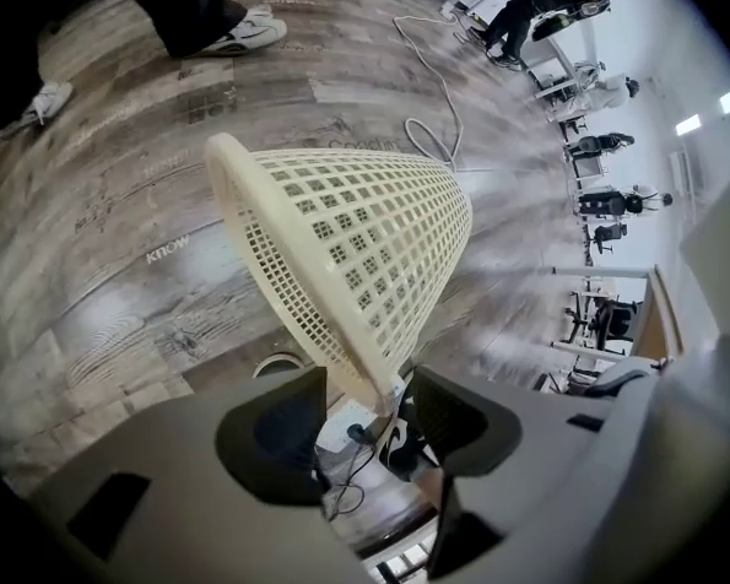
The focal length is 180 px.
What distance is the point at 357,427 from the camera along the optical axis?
0.340 meters

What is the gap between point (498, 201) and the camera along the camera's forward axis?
544mm

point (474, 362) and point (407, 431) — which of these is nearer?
point (407, 431)

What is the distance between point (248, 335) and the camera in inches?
10.82

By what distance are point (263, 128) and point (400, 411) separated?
64.5 cm

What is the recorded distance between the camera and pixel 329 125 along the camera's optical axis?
282 mm

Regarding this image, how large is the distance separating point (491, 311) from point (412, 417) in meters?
0.440

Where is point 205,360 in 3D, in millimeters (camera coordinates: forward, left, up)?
(247, 265, -117)

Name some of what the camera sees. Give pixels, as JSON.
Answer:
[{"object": "wastebasket", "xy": [362, 241]}]

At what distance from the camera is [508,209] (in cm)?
58.2

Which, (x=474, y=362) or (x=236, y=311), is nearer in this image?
(x=236, y=311)

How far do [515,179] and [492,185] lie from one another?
28.5 cm

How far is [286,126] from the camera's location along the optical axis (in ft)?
0.824

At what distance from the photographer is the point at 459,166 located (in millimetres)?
441

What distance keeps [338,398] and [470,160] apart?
75.6 cm

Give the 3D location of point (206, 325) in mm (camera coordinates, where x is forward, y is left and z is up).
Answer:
(245, 253, -57)

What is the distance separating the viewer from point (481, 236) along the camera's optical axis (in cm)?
50.3

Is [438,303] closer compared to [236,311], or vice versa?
[236,311]
